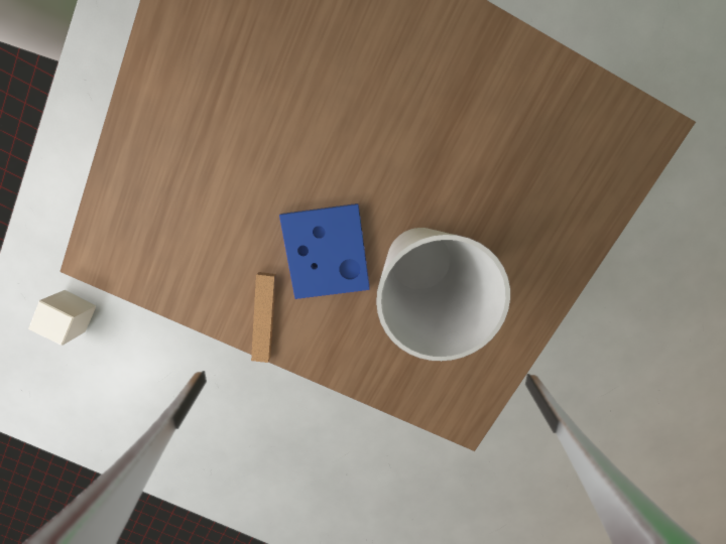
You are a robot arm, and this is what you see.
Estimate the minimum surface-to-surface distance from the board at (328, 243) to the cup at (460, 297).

roughly 18 millimeters

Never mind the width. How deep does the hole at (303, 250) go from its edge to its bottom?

roughly 7 millimeters

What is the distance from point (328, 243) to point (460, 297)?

roughly 123 millimeters

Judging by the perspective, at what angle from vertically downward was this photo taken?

roughly 15 degrees

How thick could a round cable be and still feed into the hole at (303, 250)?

roughly 10 millimeters

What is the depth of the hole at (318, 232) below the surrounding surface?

roughly 5 millimeters

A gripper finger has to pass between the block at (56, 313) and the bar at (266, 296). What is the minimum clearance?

roughly 152 millimeters

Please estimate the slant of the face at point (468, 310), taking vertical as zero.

roughly 7 degrees

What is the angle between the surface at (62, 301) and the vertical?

roughly 0 degrees

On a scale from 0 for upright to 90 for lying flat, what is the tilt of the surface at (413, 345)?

roughly 8 degrees

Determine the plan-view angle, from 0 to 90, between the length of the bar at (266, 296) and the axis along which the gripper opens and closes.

roughly 83 degrees

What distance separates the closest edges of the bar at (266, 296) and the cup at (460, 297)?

roughly 102 millimeters

